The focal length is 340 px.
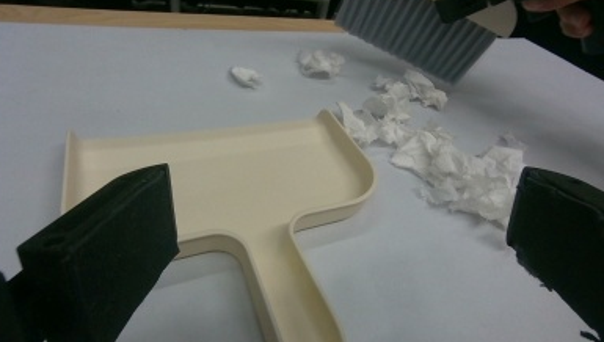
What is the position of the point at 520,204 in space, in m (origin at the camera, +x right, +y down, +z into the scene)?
(0.054, 0.008, 0.083)

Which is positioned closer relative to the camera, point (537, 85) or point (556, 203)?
point (556, 203)

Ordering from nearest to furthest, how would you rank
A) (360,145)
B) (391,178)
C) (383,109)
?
(391,178) < (360,145) < (383,109)

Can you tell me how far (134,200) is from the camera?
72 mm

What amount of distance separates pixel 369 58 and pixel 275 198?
26.1 centimetres

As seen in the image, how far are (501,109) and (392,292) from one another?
29.2 centimetres

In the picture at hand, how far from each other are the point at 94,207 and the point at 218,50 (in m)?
0.303

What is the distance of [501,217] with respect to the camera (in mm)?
227

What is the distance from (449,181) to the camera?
23.8 cm

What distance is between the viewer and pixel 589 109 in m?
0.427

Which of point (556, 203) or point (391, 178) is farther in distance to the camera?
point (391, 178)

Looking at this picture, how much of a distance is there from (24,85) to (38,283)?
0.842 ft

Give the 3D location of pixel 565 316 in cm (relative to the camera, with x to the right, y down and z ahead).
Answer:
(14.9, 8.2, 18.9)

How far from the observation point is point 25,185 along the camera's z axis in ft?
0.603

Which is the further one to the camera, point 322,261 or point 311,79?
point 311,79

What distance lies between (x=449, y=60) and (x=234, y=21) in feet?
0.926

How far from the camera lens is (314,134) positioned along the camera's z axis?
0.262 m

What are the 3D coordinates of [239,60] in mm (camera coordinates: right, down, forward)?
(-61, -109, 332)

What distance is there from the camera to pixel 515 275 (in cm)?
20.2

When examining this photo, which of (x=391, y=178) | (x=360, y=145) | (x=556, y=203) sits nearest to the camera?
(x=556, y=203)

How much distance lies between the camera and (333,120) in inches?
10.17

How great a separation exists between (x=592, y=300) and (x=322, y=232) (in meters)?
0.140

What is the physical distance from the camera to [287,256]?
0.179 metres
